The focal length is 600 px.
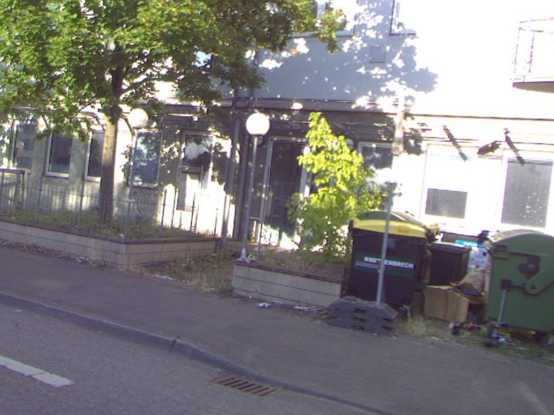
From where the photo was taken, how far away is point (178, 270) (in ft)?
34.0

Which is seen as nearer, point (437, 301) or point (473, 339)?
point (473, 339)

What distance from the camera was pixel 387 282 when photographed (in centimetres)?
852

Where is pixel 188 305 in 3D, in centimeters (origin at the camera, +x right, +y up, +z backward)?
(-123, -131, -826)

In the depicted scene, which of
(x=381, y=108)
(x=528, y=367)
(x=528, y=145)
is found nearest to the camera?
(x=528, y=367)

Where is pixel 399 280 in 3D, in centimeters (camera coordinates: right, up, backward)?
(167, -98, -884)

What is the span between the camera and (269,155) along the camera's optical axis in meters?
15.8

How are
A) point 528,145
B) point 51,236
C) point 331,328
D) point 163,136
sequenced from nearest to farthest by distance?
1. point 331,328
2. point 51,236
3. point 528,145
4. point 163,136

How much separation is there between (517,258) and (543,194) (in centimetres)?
583

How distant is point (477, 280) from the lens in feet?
31.2

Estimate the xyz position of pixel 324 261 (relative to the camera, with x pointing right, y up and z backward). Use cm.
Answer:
(81, -94, -1110)

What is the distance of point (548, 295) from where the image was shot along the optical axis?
27.5 feet

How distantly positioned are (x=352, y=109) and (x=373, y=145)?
954 mm

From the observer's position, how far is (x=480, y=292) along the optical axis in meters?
9.49

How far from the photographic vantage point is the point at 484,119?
1398 cm

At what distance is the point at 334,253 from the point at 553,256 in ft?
12.7

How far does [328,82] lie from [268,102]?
62.2 inches

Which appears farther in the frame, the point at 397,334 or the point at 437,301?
the point at 437,301

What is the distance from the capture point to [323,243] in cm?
1124

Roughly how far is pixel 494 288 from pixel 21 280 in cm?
656

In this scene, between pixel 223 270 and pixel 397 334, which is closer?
pixel 397 334

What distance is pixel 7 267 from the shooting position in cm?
908

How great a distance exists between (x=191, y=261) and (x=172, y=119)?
5707 mm
